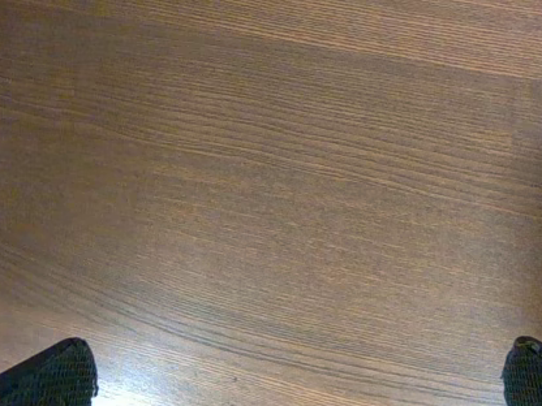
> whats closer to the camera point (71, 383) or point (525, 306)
Point (71, 383)
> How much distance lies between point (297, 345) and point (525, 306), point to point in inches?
Approx. 7.3 inches
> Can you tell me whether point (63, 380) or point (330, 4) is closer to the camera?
Point (63, 380)
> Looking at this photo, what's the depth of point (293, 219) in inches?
Approx. 14.0 inches
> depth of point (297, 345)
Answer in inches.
Approx. 13.9 inches
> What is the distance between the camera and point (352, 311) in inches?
Approx. 13.5 inches
